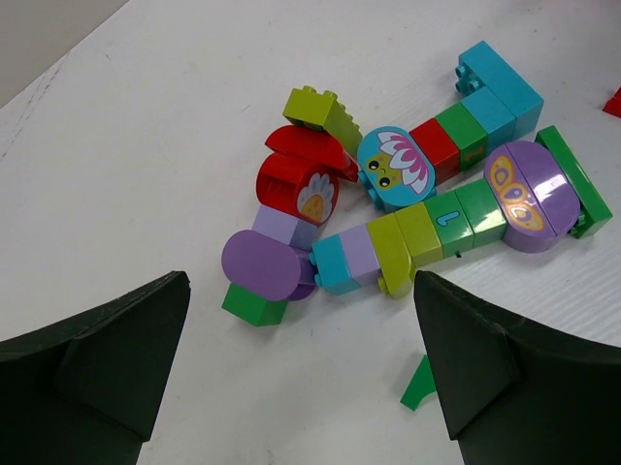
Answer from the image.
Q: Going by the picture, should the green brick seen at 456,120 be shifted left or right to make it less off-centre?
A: left
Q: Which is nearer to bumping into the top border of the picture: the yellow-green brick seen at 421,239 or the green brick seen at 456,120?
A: the green brick
